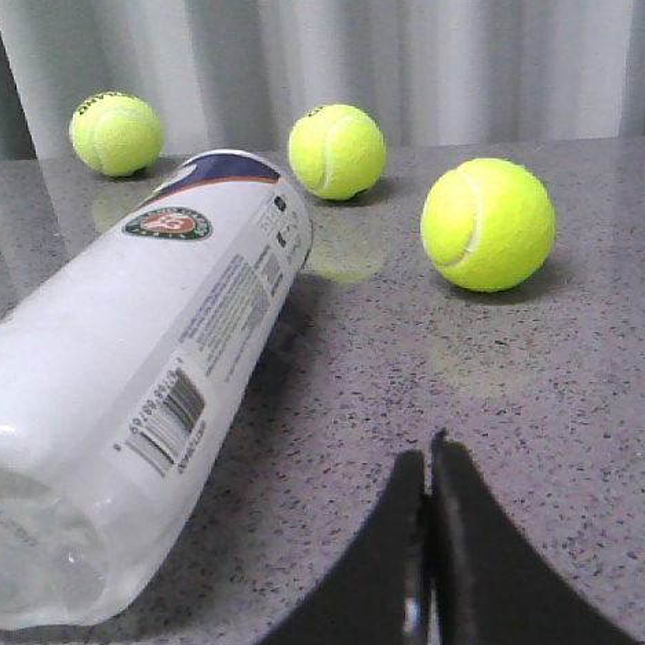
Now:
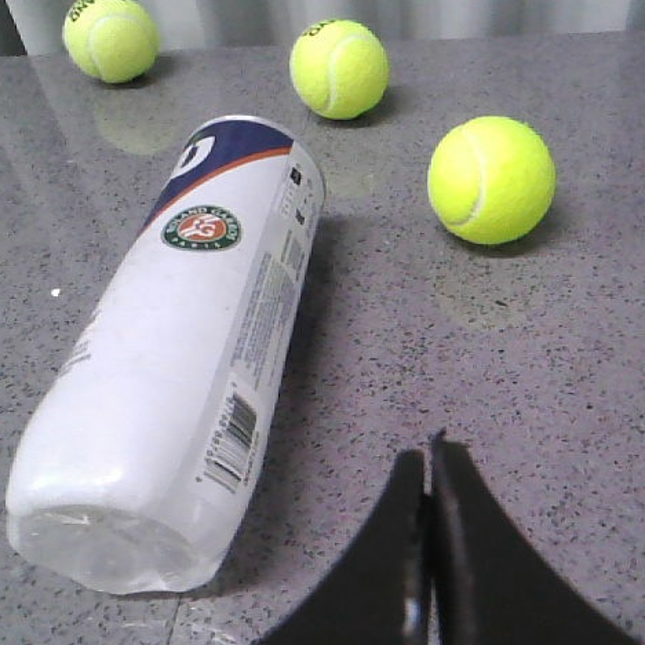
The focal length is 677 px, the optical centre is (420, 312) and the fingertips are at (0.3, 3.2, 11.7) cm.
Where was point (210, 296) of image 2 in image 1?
[165, 275]
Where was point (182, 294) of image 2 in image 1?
[133, 269]
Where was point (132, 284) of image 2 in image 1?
[80, 264]
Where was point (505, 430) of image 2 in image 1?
[507, 459]
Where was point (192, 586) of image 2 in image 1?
[102, 616]
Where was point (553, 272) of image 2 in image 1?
[557, 316]
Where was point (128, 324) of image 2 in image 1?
[64, 292]
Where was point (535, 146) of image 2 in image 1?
[533, 184]
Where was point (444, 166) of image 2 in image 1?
[438, 201]
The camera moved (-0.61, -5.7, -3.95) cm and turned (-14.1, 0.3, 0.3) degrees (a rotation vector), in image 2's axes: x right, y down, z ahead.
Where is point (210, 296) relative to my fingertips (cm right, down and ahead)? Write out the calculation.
In image 1: (165, 275)
Lens distortion: small
With the camera's turn undone = (165, 275) rotated by (14.1, -0.3, -0.3) degrees = (149, 103)
Shift in y = 103 - 296 = -193 px
Pixels from centre = 103 - 312 = -209 px
Depth = (focal length * move down - pixels from centre * move ahead) / shift = (677 * (-5.7) - (-209) * (-3.95)) / (-193) = (-3858.9 - 825.55) / (-193) = -4684.45 / (-193) = 24.3 cm
Right of the camera = (x - centre x) * depth / focal length = (210 - 420) * 24.3 / 677 = -7.5 cm
Down from the camera = (y - centre y) * depth / focal length = (296 - 312) * 24.3 / 677 = -0.6 cm
From the fingertips = (right, down, depth) - fingertips = (-7.5, -0.6, 24.3) - (0.3, 3.2, 11.7) = (-7.8, -3.8, 12.6) cm
Would closing now pinch that exact spot? no
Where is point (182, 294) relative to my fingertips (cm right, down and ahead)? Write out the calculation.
In image 1: (133, 269)
Lens distortion: small
With the camera's turn undone = (133, 269) rotated by (14.1, -0.3, -0.3) degrees = (114, 97)
Shift in y = 97 - 294 = -197 px
Pixels from centre = 97 - 312 = -215 px
Depth = (focal length * move down - pixels from centre * move ahead) / shift = (677 * (-5.7) - (-215) * (-3.95)) / (-197) = (-3858.9 - 849.25) / (-197) = -4708.15 / (-197) = 23.9 cm
Right of the camera = (x - centre x) * depth / focal length = (182 - 420) * 23.9 / 677 = -8.4 cm
Down from the camera = (y - centre y) * depth / focal length = (294 - 312) * 23.9 / 677 = -0.6 cm
From the fingertips = (right, down, depth) - fingertips = (-8.4, -0.6, 23.9) - (0.3, 3.2, 11.7) = (-8.7, -3.8, 12.2) cm
Would closing now pinch that exact spot? no
